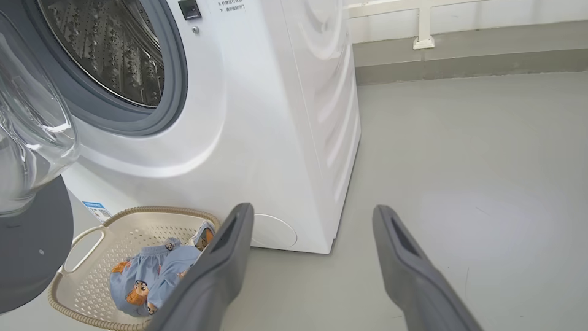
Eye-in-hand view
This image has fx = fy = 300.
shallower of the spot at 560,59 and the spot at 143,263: The spot at 143,263.
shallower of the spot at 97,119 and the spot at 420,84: The spot at 97,119.
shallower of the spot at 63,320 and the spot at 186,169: The spot at 186,169.
